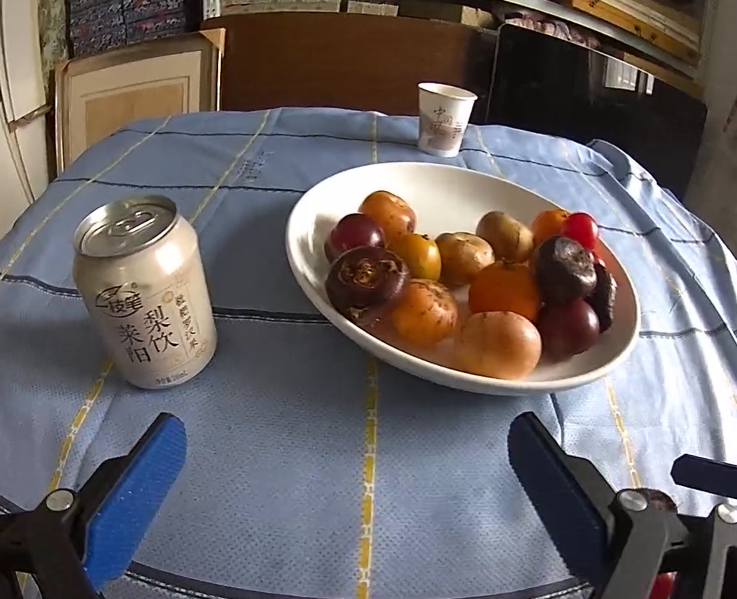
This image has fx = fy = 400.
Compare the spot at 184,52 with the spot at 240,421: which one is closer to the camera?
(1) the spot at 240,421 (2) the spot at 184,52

1

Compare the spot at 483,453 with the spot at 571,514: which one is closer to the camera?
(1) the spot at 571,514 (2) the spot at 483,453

1

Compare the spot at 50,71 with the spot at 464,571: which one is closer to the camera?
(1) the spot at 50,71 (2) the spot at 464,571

2

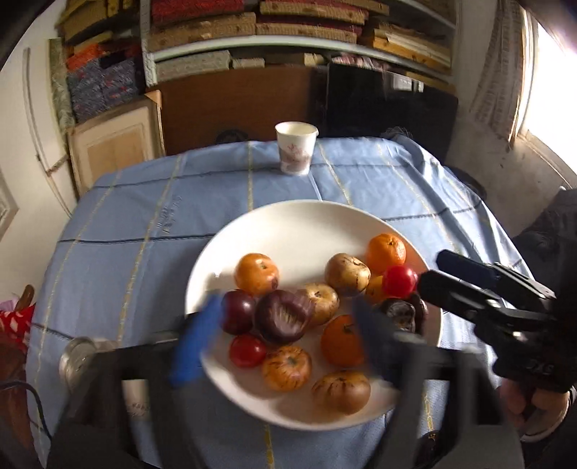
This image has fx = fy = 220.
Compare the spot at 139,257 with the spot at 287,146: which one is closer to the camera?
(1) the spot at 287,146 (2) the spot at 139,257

2

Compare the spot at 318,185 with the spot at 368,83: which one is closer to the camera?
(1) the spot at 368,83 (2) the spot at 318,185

2

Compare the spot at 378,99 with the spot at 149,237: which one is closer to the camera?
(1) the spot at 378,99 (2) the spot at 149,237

2

